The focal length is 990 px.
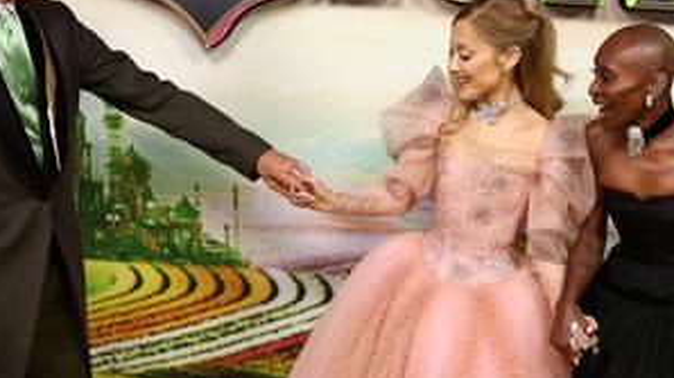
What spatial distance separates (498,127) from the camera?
3.01 metres

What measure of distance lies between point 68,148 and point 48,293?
396 mm

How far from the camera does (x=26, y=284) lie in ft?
8.73

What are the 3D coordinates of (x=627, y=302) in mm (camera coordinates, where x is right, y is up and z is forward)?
(895, -347, 2970)

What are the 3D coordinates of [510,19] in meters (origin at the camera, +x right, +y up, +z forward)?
(0.51, 0.50, 2.94)

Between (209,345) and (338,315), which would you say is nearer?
(338,315)

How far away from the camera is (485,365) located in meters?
2.82

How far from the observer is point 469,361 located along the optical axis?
9.33 feet

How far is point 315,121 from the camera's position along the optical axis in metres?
3.81

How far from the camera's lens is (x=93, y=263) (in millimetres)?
3931

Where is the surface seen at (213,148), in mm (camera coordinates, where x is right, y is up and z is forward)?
(-356, 117, 3020)

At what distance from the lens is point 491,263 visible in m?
3.00

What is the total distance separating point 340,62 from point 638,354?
5.22ft

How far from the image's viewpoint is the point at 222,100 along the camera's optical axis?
12.5ft

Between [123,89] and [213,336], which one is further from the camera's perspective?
[213,336]

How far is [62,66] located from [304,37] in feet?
3.80

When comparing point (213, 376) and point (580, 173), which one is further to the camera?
point (213, 376)

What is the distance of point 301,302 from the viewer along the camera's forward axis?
393cm

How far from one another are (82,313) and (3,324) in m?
0.29

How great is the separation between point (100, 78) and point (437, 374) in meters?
1.30

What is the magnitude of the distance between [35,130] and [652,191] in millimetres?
1720
